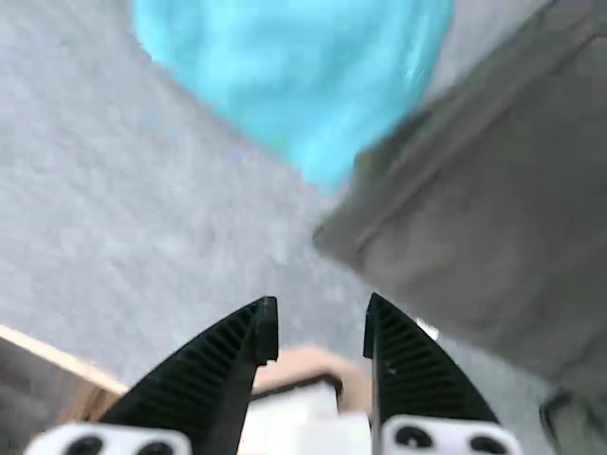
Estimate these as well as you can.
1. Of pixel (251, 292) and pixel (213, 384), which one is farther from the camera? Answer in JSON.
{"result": "pixel (251, 292)"}
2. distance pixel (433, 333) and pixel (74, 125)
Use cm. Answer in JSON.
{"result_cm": 20.5}
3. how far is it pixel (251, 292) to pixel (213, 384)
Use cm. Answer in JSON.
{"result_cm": 14.0}
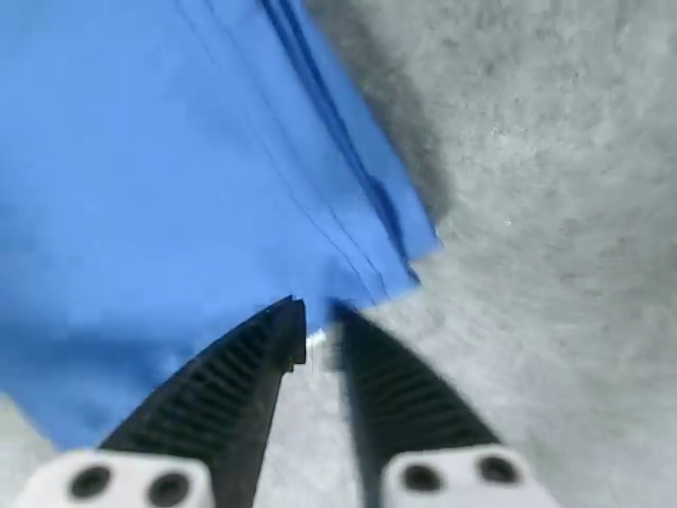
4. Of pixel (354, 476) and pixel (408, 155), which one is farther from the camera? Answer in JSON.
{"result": "pixel (354, 476)"}
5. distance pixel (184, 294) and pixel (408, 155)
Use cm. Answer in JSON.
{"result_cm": 10.1}
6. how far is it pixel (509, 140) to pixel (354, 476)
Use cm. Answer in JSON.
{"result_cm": 17.5}
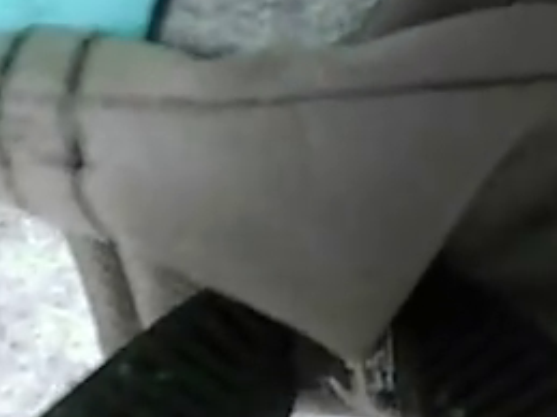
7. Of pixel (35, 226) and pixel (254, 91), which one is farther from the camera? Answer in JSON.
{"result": "pixel (35, 226)"}
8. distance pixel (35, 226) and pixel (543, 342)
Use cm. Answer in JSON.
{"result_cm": 6.1}
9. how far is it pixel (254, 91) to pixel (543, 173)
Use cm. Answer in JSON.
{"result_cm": 3.4}
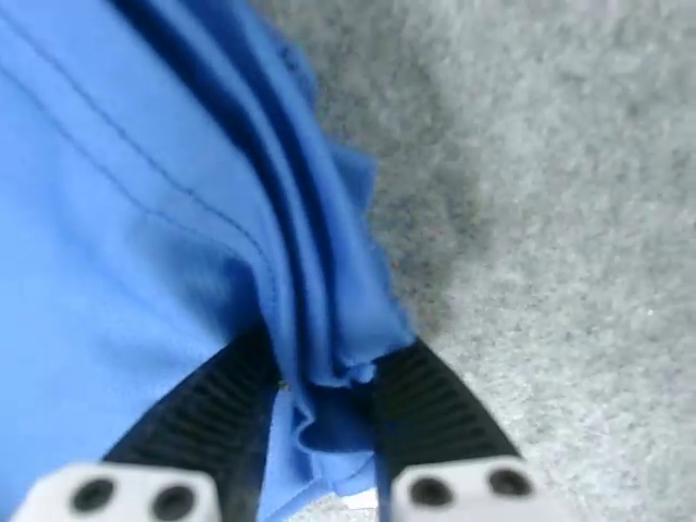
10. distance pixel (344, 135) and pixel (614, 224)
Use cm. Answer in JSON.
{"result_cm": 6.5}
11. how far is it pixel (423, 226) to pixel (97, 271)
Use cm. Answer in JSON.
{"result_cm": 7.9}
